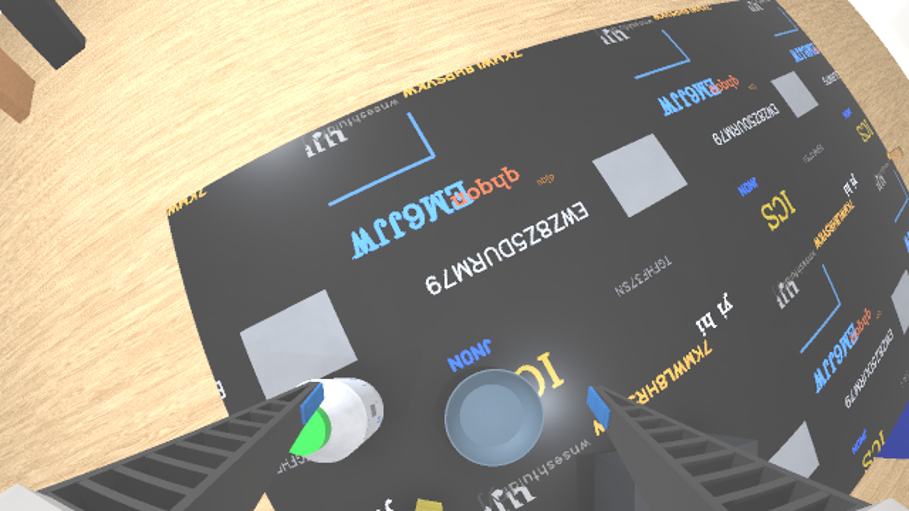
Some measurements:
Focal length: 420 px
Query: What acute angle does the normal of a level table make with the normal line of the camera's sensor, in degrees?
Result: 16
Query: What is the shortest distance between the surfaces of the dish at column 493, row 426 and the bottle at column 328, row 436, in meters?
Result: 0.053
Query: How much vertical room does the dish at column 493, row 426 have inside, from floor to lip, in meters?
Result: 0.022
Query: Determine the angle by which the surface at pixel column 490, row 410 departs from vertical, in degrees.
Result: 90
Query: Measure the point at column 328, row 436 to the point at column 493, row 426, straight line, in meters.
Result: 0.173
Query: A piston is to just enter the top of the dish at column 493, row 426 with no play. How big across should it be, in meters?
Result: 0.080
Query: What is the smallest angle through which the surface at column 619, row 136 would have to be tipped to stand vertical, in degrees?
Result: 90
